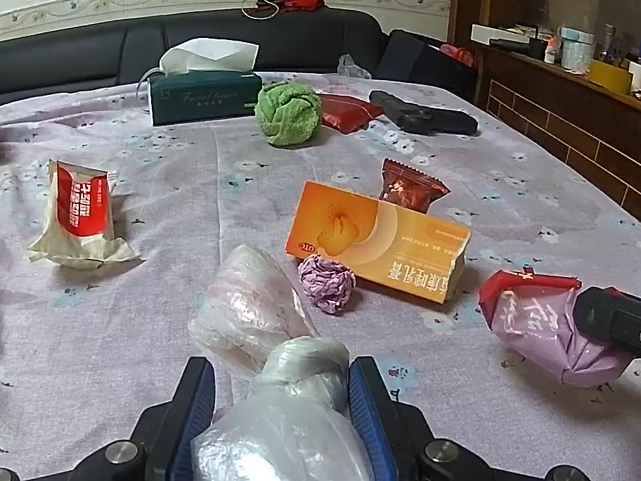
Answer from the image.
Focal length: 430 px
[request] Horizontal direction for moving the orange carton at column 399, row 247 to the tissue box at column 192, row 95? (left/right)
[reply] left
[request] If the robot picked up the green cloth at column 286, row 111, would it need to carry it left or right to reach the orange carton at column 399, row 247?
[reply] right
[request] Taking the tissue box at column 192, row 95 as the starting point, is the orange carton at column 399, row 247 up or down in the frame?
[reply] down
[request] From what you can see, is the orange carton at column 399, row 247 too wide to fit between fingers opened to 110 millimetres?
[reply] no
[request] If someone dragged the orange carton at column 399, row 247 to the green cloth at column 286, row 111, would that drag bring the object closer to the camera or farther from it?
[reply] farther
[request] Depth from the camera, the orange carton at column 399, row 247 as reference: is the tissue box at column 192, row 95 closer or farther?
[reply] farther
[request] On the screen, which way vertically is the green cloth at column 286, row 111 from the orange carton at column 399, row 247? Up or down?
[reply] up
